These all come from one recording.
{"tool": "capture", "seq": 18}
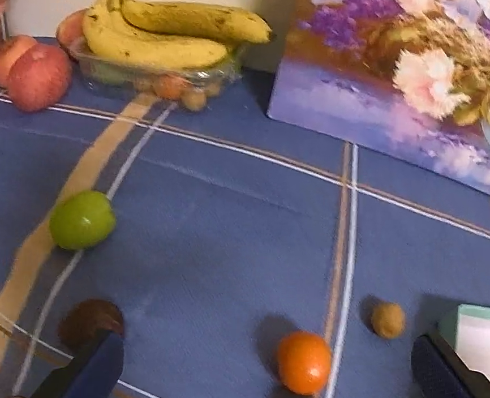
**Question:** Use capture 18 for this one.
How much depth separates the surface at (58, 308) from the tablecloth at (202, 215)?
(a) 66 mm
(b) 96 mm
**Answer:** (a) 66 mm

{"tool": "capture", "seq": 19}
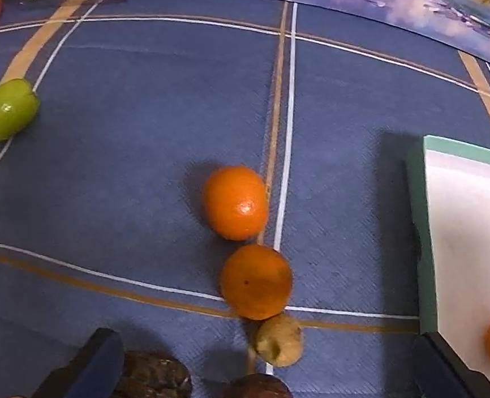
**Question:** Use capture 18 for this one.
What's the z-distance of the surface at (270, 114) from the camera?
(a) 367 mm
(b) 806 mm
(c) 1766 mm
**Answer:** (a) 367 mm

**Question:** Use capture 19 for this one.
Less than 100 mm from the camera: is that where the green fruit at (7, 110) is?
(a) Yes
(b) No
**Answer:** (b) No

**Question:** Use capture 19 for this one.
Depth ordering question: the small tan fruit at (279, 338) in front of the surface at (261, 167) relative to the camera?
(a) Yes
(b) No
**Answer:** (a) Yes

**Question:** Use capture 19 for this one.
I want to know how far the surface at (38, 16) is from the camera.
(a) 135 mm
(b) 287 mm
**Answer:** (b) 287 mm

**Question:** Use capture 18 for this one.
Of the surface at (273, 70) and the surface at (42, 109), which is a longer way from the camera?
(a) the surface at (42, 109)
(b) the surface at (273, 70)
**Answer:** (b) the surface at (273, 70)

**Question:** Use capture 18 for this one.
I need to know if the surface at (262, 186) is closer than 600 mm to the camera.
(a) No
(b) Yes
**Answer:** (b) Yes

